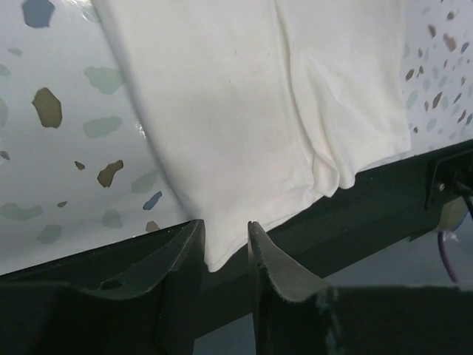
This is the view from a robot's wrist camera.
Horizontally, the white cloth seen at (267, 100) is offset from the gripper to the right.
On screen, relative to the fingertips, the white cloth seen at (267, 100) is higher.
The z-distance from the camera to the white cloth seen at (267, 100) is 21.5 cm.
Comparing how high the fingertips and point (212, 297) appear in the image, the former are higher.
